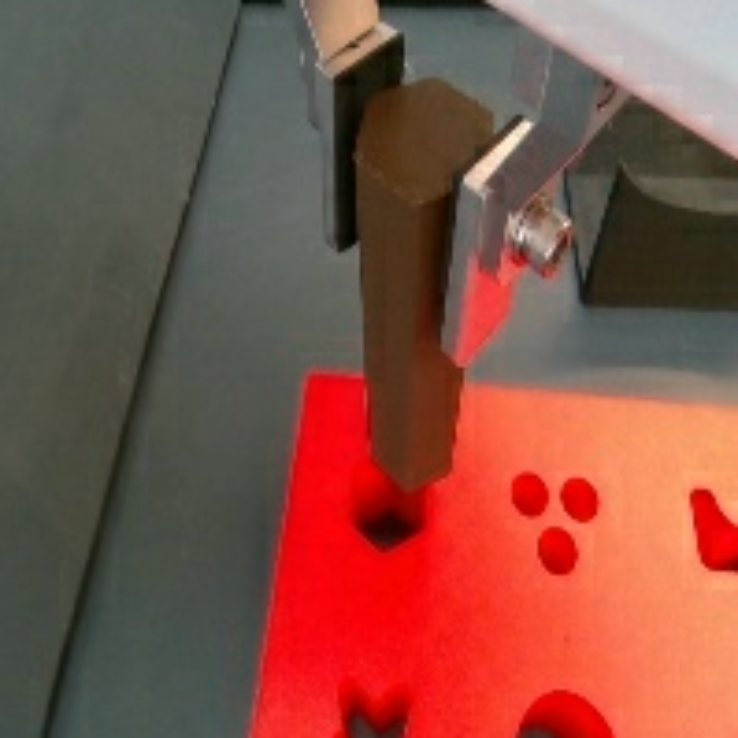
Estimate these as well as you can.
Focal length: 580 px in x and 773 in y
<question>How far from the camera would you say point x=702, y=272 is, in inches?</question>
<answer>12.3 in.</answer>
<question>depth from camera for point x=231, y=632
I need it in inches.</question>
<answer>10.3 in.</answer>
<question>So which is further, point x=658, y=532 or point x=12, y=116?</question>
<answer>Point x=12, y=116.</answer>
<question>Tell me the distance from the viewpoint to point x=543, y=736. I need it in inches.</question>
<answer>9.0 in.</answer>
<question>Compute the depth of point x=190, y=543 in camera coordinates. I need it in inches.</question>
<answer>11.1 in.</answer>
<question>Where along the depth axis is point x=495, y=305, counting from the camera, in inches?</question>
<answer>5.3 in.</answer>
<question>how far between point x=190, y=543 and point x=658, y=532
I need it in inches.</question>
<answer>8.2 in.</answer>
